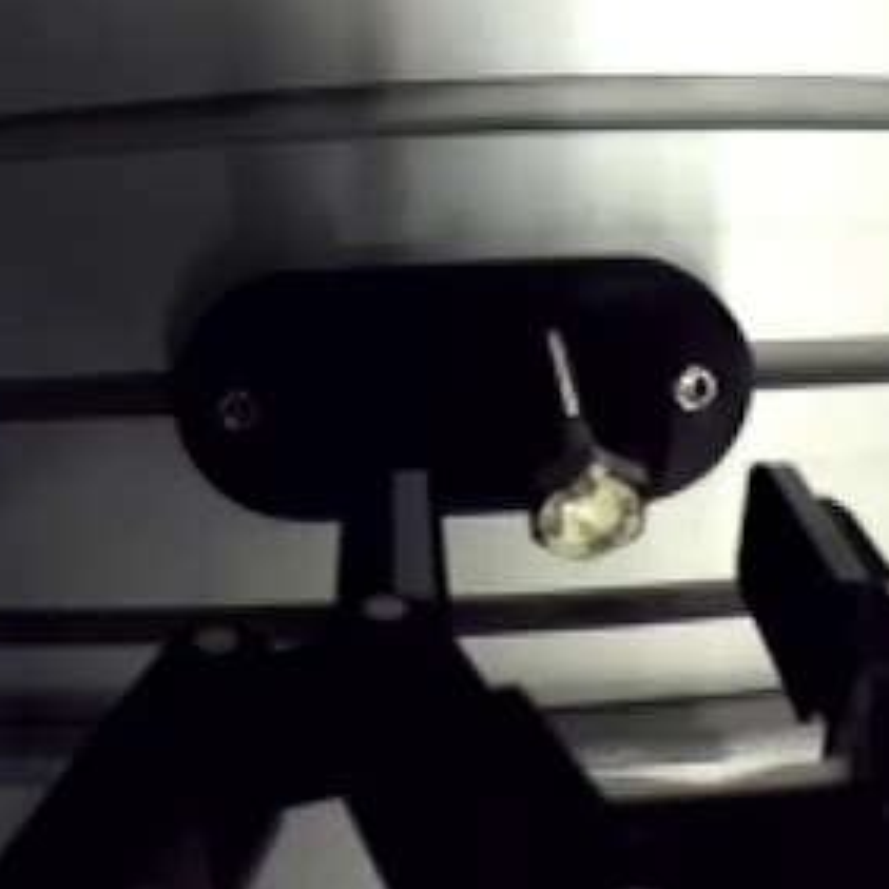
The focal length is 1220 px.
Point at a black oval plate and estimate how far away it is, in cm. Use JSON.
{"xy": [409, 387], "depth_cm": 20.9}
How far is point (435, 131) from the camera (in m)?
0.211
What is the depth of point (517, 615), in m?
0.244
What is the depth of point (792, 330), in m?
0.220
